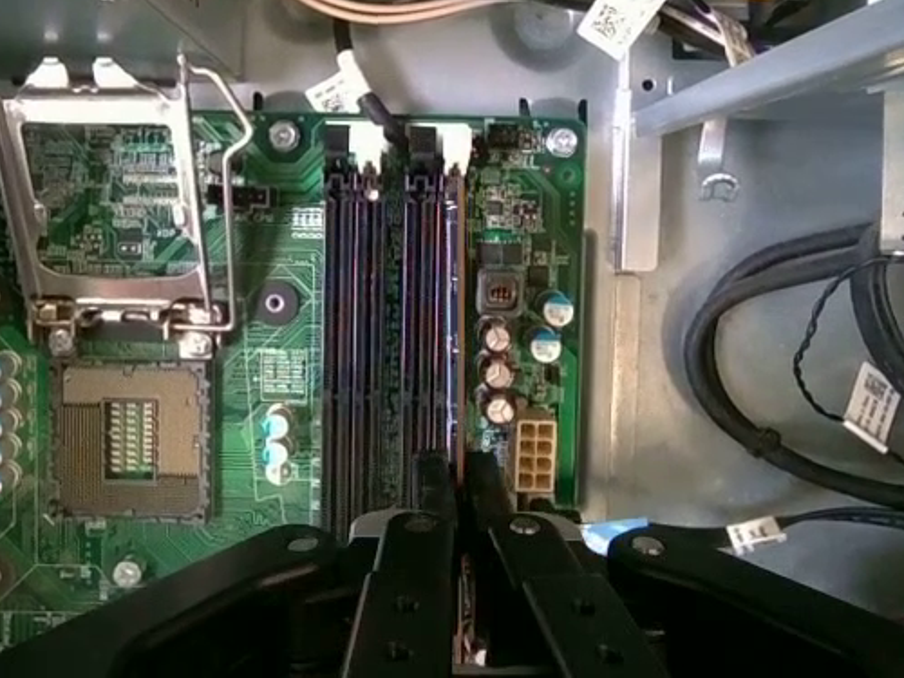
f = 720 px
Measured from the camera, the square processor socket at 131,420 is 19 centimeters away.
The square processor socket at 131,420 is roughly 4 centimeters across.
